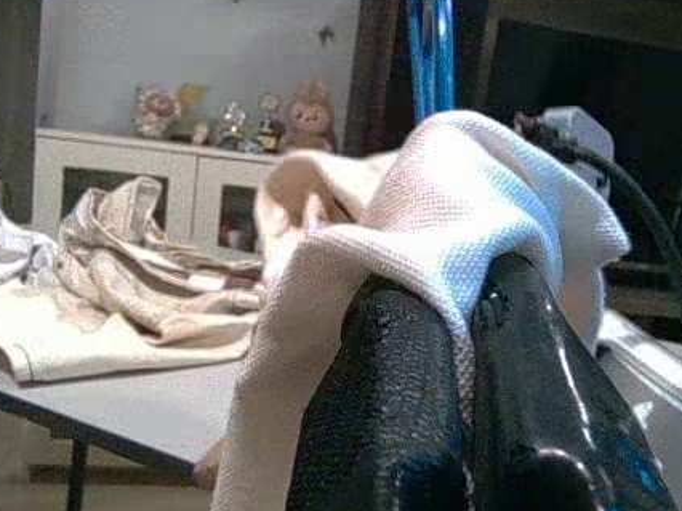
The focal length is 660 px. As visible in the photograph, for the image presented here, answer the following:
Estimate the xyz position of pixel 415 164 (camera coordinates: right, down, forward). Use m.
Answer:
(0.011, -0.013, 0.094)

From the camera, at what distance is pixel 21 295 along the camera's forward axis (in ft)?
2.452

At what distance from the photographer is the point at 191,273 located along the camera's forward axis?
80.1 centimetres

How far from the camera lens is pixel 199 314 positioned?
705mm

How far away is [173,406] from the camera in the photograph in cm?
56.0

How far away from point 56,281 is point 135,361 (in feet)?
0.830

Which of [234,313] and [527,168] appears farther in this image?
[234,313]

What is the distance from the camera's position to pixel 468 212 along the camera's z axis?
0.263 ft

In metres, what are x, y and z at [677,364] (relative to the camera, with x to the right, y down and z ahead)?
(0.121, 0.039, 0.224)

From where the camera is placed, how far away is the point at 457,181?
0.280 feet

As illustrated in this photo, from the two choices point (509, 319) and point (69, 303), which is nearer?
point (509, 319)

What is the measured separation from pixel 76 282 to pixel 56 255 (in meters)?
0.078

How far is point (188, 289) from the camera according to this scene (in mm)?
777

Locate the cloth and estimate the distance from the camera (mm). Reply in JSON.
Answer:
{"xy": [474, 212], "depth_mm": 80}

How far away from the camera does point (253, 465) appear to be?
9.6 centimetres

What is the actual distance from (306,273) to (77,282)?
0.756m

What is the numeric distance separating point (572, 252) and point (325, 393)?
62mm

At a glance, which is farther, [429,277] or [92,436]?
[92,436]
